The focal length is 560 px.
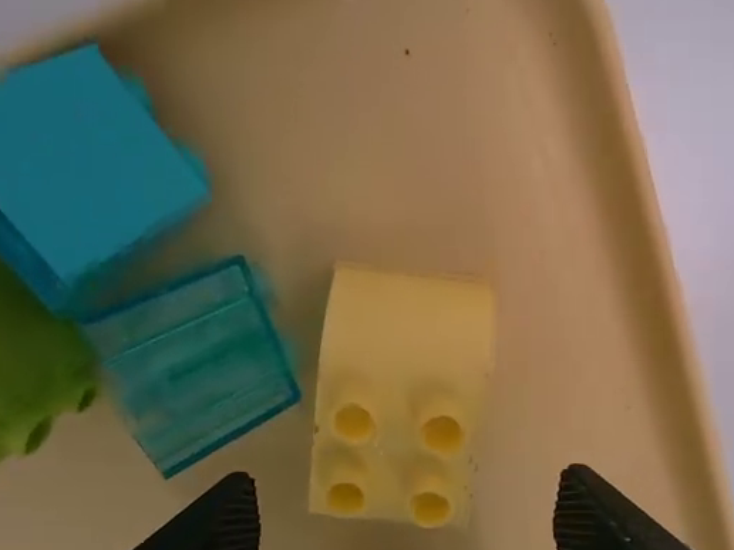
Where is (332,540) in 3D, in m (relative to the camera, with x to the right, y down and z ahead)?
(-0.009, 0.067, 0.138)

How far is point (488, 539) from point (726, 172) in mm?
100

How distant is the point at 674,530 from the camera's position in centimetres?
12.7

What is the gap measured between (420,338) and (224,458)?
0.207ft

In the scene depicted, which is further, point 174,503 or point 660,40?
point 174,503

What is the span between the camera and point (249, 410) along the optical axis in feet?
0.362

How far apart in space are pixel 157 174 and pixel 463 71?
59 millimetres

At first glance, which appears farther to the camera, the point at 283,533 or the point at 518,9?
the point at 283,533

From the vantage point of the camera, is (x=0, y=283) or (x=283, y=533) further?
(x=283, y=533)

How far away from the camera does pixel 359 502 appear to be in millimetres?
109

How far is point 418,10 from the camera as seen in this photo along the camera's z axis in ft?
0.342

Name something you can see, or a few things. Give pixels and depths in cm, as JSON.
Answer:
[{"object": "pale yellow sloped block", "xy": [406, 337], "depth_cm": 10.4}, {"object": "translucent teal block", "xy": [195, 365], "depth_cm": 10.8}, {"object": "blue block", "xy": [74, 165], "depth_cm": 9.3}]

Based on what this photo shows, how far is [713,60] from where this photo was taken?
0.104m

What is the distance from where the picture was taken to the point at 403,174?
113 millimetres

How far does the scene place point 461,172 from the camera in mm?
111

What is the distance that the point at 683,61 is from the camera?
105mm

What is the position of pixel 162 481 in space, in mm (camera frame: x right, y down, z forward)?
(-50, 51, 138)

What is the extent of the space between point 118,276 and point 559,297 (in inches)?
3.66
